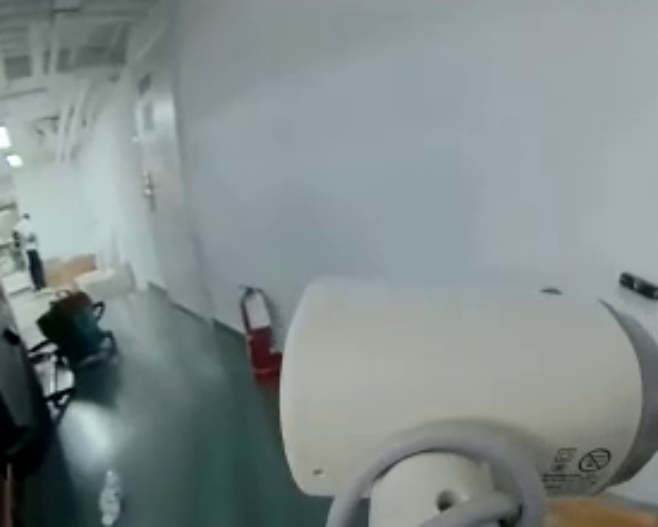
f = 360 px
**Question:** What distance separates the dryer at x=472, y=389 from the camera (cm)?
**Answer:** around 9.0 cm

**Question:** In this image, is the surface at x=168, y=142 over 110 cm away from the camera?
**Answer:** yep

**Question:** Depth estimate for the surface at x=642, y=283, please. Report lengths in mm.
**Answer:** around 411 mm

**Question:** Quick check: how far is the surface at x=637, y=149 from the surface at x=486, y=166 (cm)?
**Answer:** around 33.7 cm

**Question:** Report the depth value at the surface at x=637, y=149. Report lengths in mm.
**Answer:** around 540 mm

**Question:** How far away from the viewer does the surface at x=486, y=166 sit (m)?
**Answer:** around 0.816 m

